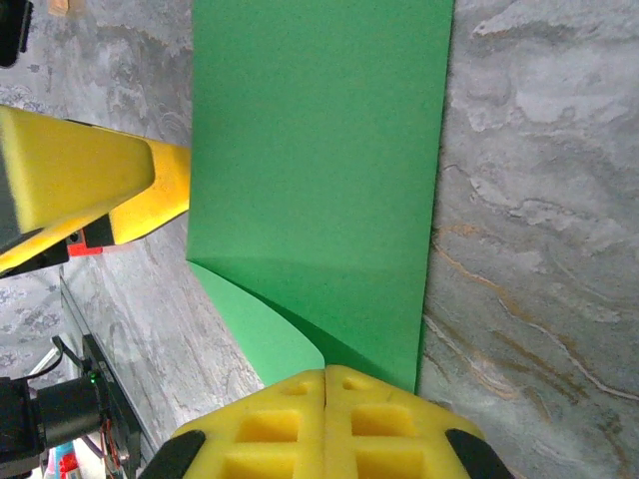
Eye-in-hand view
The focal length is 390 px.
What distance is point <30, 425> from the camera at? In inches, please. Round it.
Roughly 15 in

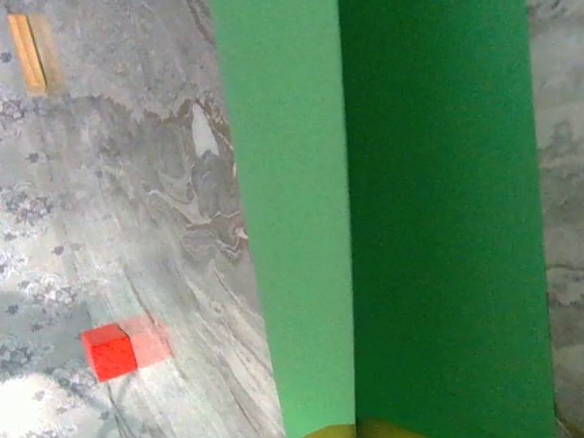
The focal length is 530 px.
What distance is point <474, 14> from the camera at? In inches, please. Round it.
Roughly 3 in

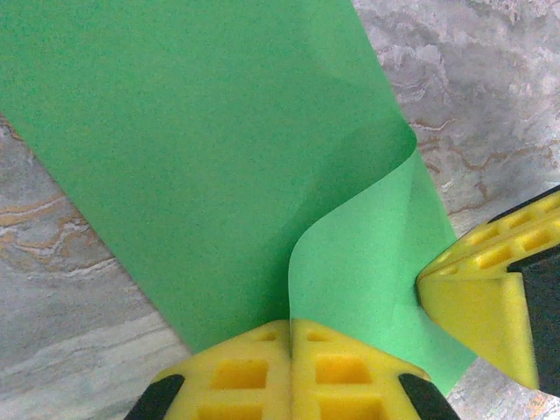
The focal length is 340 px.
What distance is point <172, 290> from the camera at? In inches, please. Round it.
Roughly 3 in

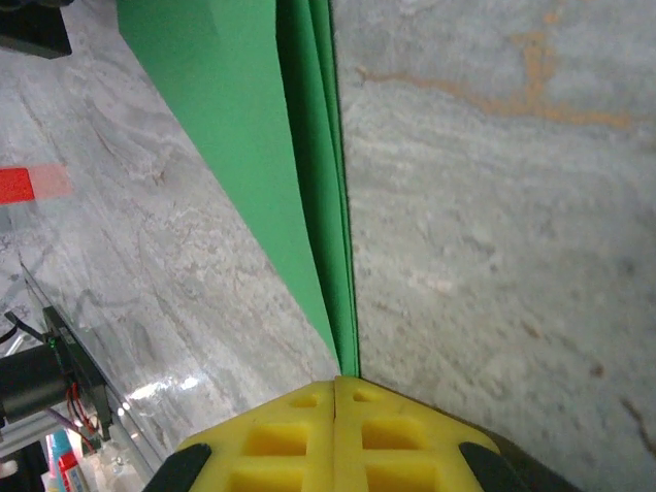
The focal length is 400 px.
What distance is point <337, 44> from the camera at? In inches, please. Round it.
Roughly 3 in

